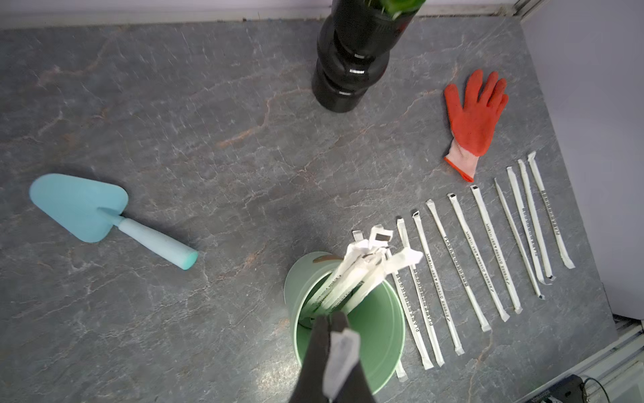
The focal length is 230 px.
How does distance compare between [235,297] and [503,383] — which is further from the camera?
[503,383]

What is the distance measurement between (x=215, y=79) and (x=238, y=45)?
68 millimetres

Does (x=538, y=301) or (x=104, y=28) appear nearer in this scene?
(x=104, y=28)

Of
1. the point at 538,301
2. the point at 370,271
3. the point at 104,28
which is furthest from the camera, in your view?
the point at 538,301

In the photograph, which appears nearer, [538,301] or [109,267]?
[109,267]

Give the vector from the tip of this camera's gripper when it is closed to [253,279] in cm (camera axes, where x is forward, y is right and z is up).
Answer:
(23.6, -10.4, -6.0)

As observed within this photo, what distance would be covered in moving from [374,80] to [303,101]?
12.6 centimetres

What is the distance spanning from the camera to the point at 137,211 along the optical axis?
1.021 feet

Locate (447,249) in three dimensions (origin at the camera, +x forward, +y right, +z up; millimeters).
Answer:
(408, 222, -86)

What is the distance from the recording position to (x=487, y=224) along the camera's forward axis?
0.429m

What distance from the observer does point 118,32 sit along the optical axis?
0.334 m

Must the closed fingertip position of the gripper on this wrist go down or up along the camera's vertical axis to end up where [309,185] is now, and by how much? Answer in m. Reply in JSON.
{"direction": "up", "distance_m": 0.071}

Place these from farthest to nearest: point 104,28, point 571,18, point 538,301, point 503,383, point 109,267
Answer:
1. point 571,18
2. point 538,301
3. point 503,383
4. point 104,28
5. point 109,267

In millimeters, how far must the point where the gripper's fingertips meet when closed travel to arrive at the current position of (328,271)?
106

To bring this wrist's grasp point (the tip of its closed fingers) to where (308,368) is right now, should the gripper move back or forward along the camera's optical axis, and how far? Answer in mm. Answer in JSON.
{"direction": "back", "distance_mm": 30}

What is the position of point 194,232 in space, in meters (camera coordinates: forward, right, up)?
(0.323, -0.186, -0.045)

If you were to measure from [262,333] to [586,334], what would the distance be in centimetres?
63.0

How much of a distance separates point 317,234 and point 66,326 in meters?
0.331

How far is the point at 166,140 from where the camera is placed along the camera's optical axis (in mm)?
331

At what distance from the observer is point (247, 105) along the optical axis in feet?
1.191

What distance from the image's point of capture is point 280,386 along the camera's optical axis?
0.320 metres

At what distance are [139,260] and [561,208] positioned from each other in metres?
0.777

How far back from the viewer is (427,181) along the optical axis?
16.47 inches

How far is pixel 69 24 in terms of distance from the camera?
12.78 inches

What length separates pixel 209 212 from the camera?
33.1 centimetres

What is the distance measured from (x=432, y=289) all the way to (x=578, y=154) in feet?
1.435

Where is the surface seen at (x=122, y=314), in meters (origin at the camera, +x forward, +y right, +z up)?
(0.292, -0.262, -0.140)
